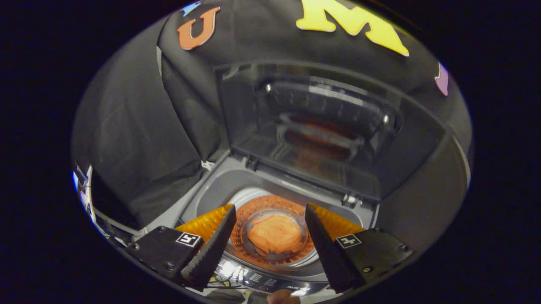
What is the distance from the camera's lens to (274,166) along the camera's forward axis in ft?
0.907

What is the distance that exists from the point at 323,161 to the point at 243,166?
164 millimetres

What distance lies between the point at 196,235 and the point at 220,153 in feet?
3.590

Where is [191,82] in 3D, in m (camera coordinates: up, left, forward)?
(0.488, 0.490, 0.577)

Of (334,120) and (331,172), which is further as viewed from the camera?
(331,172)

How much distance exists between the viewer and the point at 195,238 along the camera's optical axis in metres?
0.063

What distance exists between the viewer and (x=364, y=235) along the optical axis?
62mm

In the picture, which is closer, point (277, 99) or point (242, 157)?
point (277, 99)

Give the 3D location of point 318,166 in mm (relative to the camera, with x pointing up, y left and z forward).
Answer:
(-26, -78, 236)

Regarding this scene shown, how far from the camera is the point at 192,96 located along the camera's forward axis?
0.673m

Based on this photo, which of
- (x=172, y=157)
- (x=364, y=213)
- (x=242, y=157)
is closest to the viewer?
(x=364, y=213)

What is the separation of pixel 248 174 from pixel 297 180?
4.10 inches

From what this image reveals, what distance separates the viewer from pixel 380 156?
0.163 metres

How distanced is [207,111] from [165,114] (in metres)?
0.309

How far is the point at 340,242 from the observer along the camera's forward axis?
0.063m

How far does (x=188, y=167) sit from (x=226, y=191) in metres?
0.980

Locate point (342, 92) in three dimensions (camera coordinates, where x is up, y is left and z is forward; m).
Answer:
(0.083, -0.080, 0.129)

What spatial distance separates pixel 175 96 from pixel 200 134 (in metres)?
0.397

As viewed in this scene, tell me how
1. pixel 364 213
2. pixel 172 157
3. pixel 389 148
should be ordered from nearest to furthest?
pixel 389 148
pixel 364 213
pixel 172 157

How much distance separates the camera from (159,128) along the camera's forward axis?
64.5 centimetres

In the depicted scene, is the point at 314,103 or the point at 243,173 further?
the point at 243,173

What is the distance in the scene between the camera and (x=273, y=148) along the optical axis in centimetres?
25.8

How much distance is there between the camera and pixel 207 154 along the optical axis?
105.4 cm
